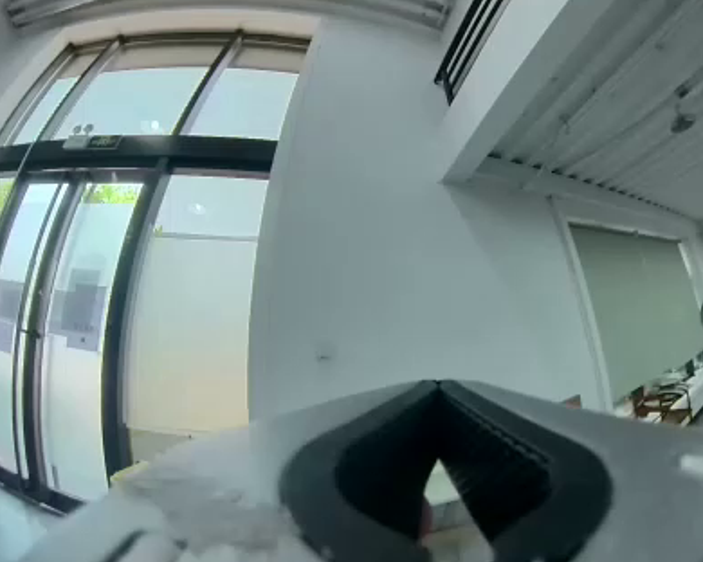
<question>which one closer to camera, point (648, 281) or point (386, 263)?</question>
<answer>point (386, 263)</answer>
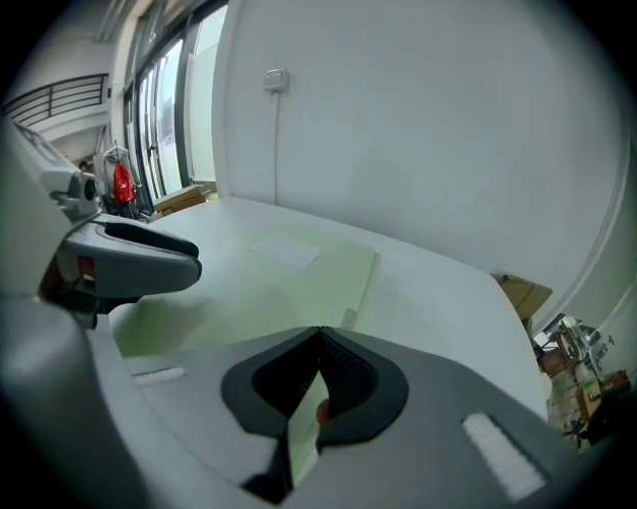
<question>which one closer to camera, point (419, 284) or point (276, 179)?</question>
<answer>point (419, 284)</answer>
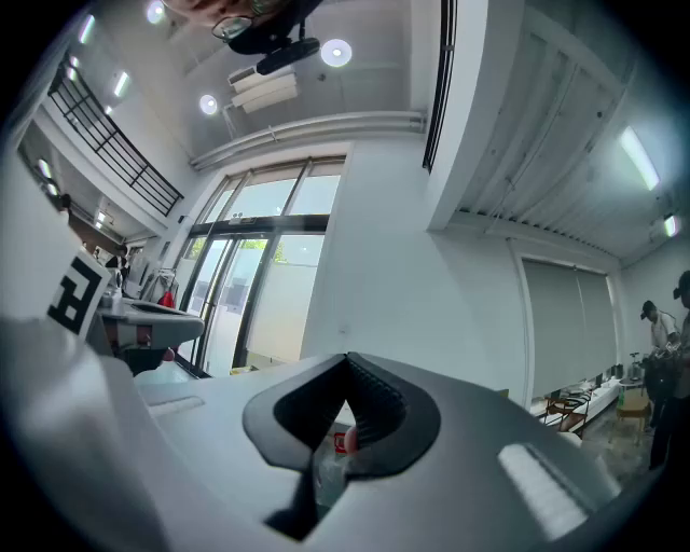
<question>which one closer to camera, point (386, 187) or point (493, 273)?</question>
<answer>point (493, 273)</answer>
